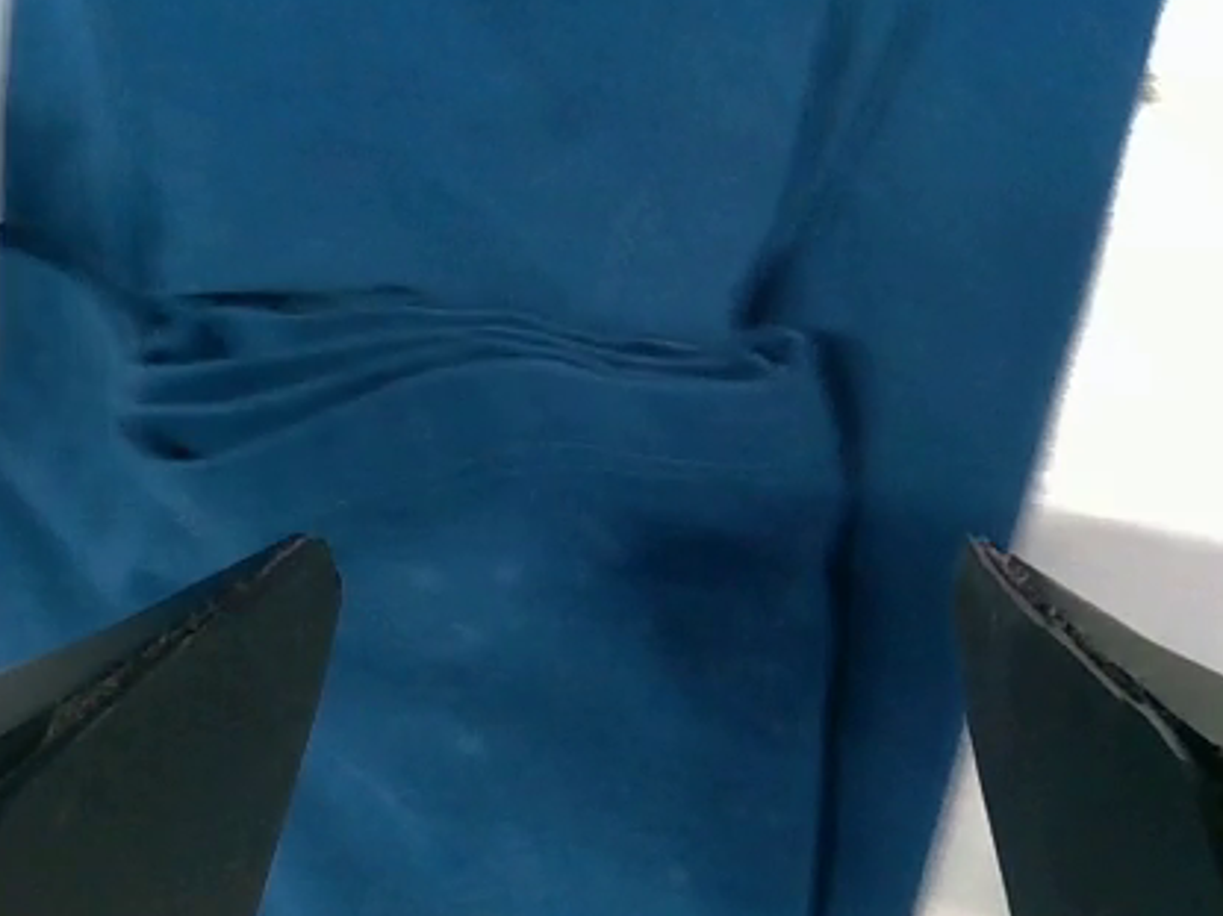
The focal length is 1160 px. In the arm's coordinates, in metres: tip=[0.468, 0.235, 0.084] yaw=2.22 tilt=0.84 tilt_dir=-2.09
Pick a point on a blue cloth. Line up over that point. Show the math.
Blue cloth: at (561, 142)
Where the gripper would land: (779, 501)
Gap right in the picture ≈ -0.039 m
Gap up in the picture ≈ 0.061 m
Picture right, in the arm's axes = (cos(yaw), sin(yaw)) = (cos(2.22), sin(2.22)) = (-0.605, 0.797)
Picture up, in the arm's axes = (-sin(yaw), cos(yaw)) = (-0.797, -0.605)
Move = gap right × picture right + gap up × picture up = -0.039 × (-0.605, 0.797) + 0.061 × (-0.797, -0.605) = (-0.025, -0.068) m
New position = tip + move = (0.468, 0.235) + (-0.025, -0.068) = (0.443, 0.167) m
Distance to move = √((-0.025)² + (-0.068)²) = 0.072 m
Lined up already (within 0.02 m)? 0.072 ≥ 0.02, so no
